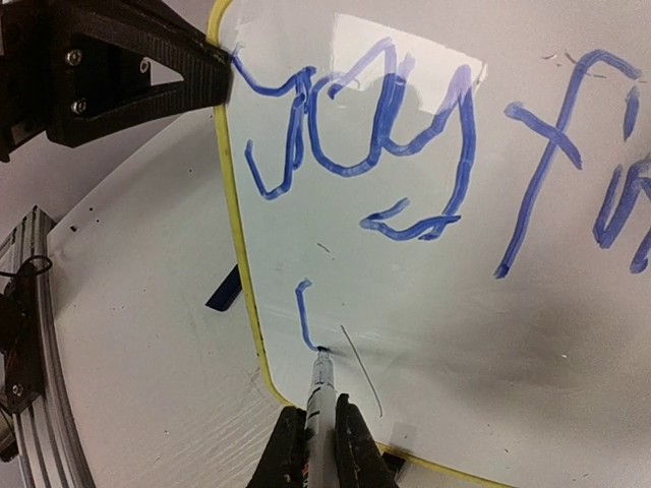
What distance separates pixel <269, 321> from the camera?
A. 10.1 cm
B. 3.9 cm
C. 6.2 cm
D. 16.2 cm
D
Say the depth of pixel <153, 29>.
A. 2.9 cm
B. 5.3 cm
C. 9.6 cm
C
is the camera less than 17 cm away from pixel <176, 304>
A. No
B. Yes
A
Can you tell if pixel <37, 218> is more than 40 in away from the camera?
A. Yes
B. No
B
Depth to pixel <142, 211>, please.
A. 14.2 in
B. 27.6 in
A
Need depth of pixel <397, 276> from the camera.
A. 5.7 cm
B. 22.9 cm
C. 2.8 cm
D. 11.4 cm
D
